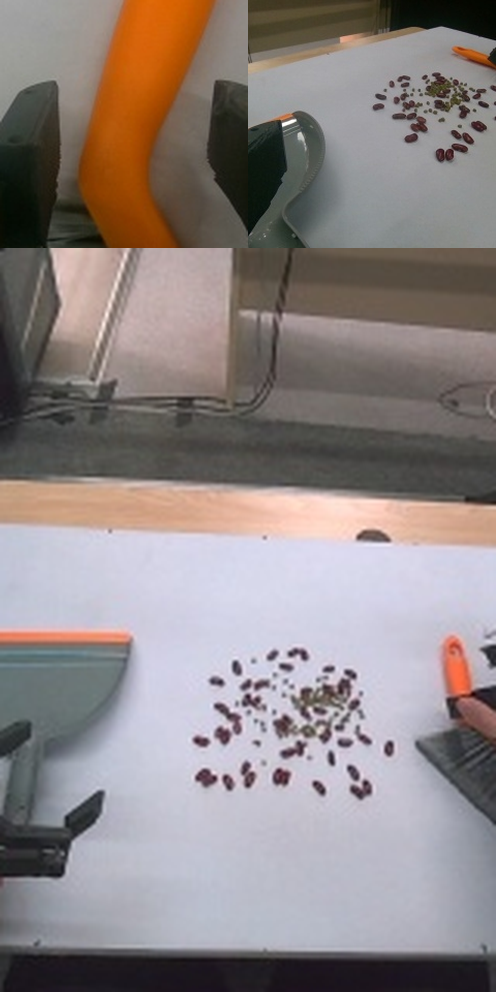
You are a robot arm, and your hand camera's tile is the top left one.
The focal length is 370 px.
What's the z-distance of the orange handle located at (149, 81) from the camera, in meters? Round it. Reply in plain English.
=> The orange handle located at (149, 81) sits 0.10 m from the camera.
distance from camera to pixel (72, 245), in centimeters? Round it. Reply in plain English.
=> The camera is separated from pixel (72, 245) by 11 cm.
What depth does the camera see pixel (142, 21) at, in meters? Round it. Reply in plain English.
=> Pixel (142, 21) has a depth from the camera of 0.10 m.
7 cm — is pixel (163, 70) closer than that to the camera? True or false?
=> false
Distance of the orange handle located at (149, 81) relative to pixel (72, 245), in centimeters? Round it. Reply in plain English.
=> The vector from pixel (72, 245) to the orange handle located at (149, 81) has a length of 5 cm.
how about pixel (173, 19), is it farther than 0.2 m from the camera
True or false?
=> false
